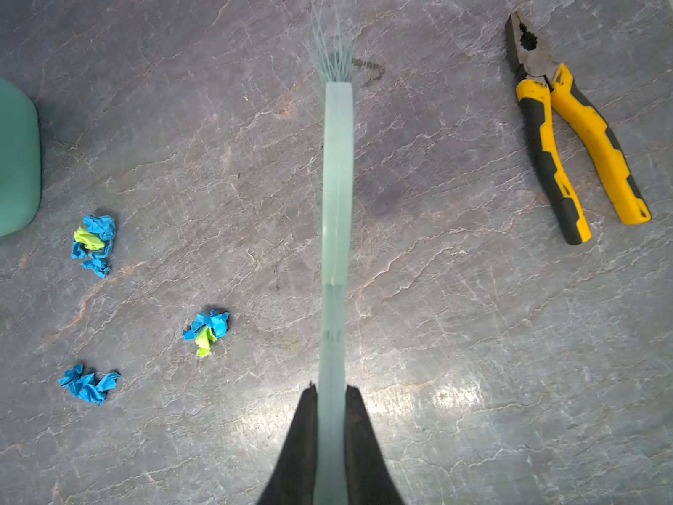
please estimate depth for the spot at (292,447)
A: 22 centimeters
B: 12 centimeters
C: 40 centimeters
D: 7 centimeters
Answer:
D
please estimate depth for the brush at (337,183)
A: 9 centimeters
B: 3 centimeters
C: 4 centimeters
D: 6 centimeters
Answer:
A
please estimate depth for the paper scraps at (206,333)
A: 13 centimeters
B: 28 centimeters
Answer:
B
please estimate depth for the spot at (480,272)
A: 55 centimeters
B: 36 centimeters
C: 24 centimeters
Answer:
C
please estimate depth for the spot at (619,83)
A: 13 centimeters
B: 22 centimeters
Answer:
B
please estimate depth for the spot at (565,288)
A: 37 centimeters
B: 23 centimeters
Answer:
B
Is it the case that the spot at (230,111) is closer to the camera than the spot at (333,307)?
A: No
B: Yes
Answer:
A
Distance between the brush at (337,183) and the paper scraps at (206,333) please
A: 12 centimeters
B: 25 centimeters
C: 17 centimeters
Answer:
B
